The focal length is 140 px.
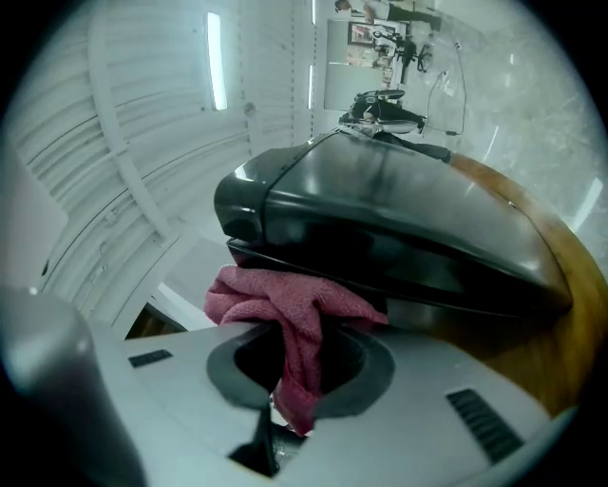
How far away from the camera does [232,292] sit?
10.4cm

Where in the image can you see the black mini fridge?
(399, 228)

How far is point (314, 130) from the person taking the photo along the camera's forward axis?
4.66 metres

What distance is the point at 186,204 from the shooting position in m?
1.49

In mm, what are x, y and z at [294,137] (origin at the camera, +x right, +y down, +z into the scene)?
(-229, -2943, 3564)

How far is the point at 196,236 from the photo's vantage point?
1.50 m

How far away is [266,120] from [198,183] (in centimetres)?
193.1

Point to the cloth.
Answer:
[285,304]

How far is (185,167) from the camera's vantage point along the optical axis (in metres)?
1.31

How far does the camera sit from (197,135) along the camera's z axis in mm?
1265

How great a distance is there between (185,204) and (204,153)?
2.293 feet

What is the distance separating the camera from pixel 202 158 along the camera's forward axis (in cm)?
148.2

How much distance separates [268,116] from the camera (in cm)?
231.8

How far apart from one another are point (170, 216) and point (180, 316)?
3.723ft

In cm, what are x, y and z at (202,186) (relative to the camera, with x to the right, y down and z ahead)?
(-135.9, -73.1, 164.7)

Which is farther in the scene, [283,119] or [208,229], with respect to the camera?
[283,119]

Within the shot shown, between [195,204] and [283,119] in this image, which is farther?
[283,119]

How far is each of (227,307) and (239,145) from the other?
105.51 inches
